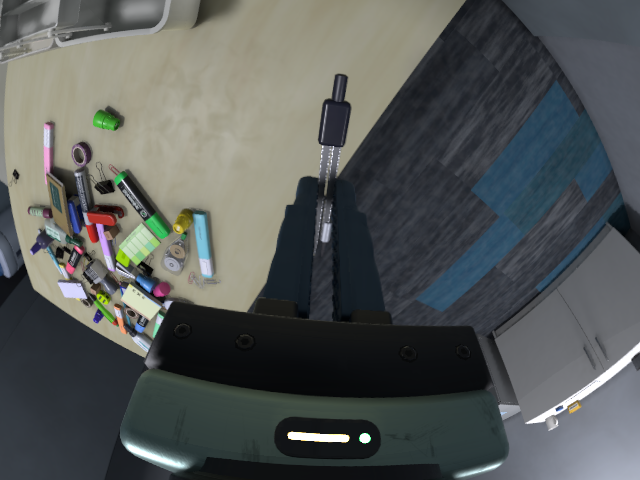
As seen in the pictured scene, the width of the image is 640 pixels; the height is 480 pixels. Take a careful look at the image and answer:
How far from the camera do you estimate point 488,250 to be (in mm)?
1315

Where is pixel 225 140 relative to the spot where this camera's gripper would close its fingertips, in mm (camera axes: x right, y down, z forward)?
(-115, -88, 137)

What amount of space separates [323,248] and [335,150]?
0.223 ft

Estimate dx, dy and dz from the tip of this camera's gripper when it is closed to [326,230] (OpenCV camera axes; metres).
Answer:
(0.001, 0.024, 0.008)

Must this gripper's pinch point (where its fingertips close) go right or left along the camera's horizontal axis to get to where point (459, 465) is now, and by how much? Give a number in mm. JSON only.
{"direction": "right", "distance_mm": 23}

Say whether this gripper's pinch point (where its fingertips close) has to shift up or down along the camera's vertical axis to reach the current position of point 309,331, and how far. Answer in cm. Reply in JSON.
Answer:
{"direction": "down", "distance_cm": 5.1}

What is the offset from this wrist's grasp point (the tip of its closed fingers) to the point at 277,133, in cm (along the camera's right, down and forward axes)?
(-5.2, -9.1, 13.2)

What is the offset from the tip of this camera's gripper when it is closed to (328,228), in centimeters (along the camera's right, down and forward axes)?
(0.2, 2.3, 0.7)

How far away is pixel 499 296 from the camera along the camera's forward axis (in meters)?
1.530

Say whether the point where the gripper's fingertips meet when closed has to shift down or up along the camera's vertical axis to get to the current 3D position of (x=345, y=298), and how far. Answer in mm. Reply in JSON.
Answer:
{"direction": "down", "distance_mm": 48}

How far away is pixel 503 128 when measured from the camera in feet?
3.078

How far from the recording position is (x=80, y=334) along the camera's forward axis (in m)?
1.253

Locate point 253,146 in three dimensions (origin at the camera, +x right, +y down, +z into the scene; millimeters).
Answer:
(-78, -110, 307)

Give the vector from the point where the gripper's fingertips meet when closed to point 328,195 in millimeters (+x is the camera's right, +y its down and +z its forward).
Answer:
(2, 4, -6)

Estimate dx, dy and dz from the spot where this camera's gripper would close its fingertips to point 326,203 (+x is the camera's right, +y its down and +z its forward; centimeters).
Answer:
(0.1, 0.8, -0.3)

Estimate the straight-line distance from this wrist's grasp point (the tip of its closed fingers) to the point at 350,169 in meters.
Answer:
0.973

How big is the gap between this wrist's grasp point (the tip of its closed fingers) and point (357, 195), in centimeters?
102.4

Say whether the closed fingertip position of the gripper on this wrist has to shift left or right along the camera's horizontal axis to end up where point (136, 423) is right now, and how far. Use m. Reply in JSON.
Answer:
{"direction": "left", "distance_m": 0.037}
